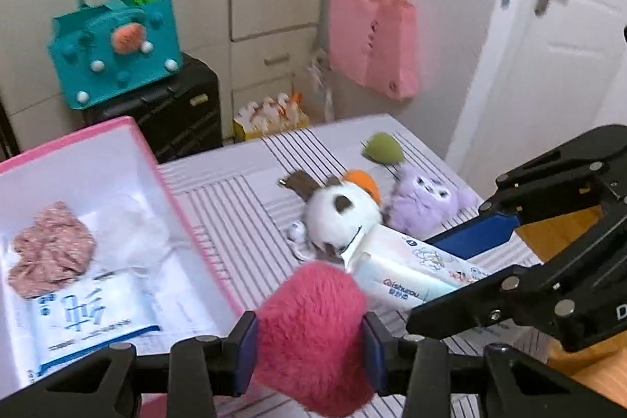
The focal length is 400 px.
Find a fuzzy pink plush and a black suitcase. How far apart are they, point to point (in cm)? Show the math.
Fuzzy pink plush: at (309, 323), depth ≈ 13.7 cm
Black suitcase: at (177, 111), depth ≈ 89.2 cm
Gap across the image ≈ 44.6 cm
Depth gap = 89.2 - 13.7 = 75.5 cm
Distance = sqrt(gap across the image^2 + depth gap^2) = sqrt(44.6^2 + 75.5^2) = 87.7 cm
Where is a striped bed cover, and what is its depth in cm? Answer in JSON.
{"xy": [229, 195], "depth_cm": 44.8}
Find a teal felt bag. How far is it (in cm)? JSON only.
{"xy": [106, 49], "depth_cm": 70.4}
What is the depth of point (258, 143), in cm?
51.6
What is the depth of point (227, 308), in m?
0.248
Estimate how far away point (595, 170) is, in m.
0.148
